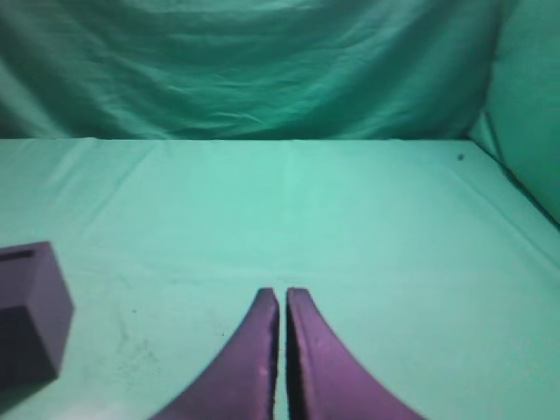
What's the camera's distance to the point at (61, 89)?
A: 72.8 cm
B: 41.7 cm
C: 127.3 cm
-> A
distance camera the point at (239, 23)
A: 65.0 cm
B: 99.3 cm
-> A
Calculate the distance from the point at (101, 289) to the point at (81, 54).
A: 224.7 cm
B: 75.5 cm
C: 130.2 cm
D: 43.7 cm
-> D
Does the point at (101, 289) appear closer to the camera than the point at (476, 353) in this picture?
A: Yes
B: No
-> B
Which is further off, the point at (511, 227) or the point at (180, 300)?
A: the point at (180, 300)
B: the point at (511, 227)
-> B
Camera-to-point at (81, 54) range?
A: 69.5 cm
B: 141.7 cm
-> A
